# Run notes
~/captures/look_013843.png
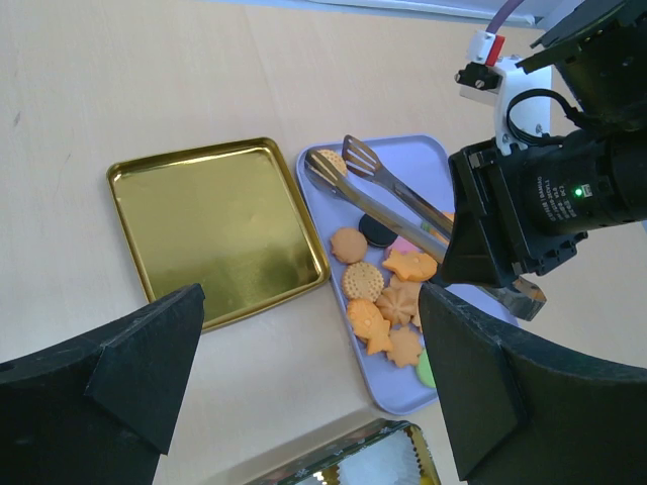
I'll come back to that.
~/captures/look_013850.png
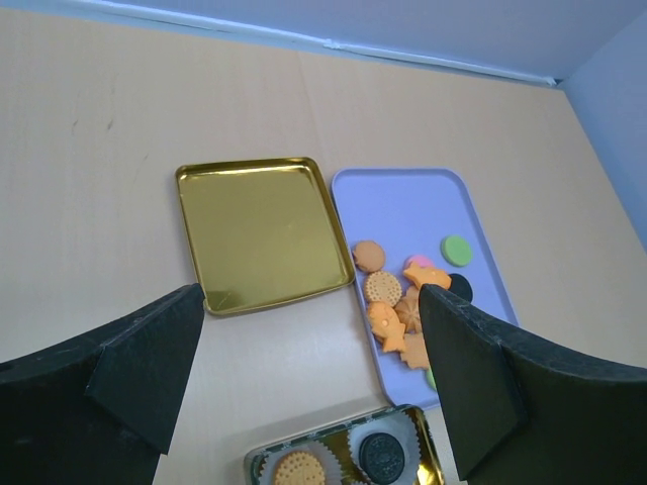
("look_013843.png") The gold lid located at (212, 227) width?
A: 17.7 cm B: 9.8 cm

A

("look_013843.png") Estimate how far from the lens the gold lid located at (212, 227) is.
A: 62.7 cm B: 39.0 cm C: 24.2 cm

B

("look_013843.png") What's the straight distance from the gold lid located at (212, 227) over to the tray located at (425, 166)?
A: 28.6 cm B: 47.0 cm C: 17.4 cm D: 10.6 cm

A

